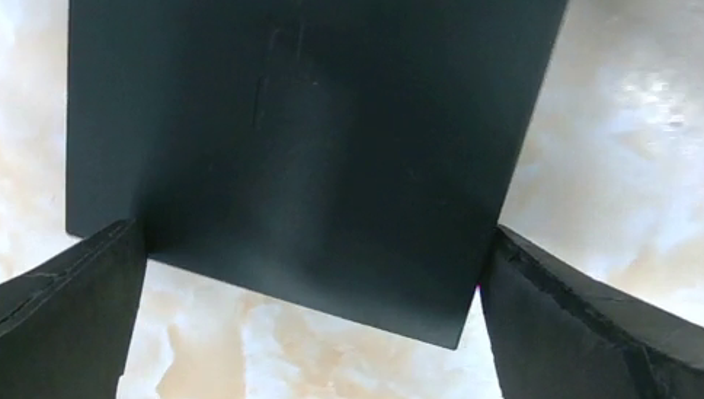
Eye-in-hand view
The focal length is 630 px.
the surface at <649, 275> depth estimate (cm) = 15.6
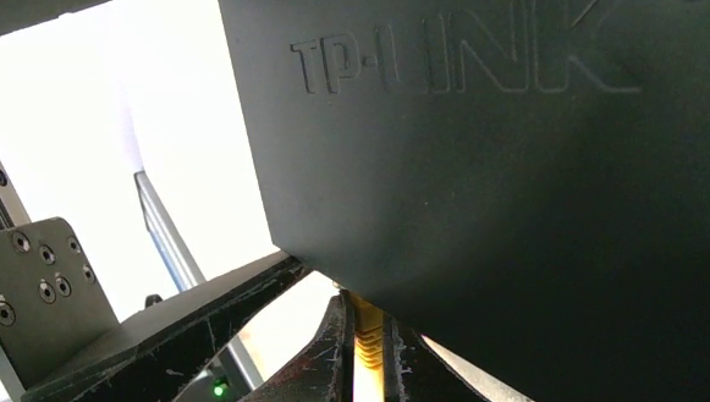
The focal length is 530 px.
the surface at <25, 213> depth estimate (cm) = 16.4
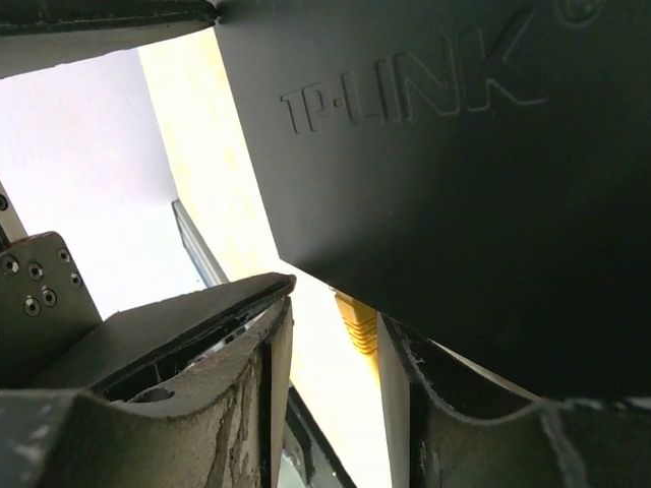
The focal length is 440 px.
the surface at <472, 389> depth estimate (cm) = 7.4
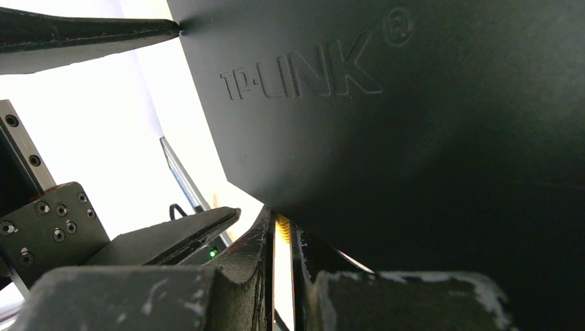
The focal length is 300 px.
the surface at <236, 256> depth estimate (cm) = 8.1
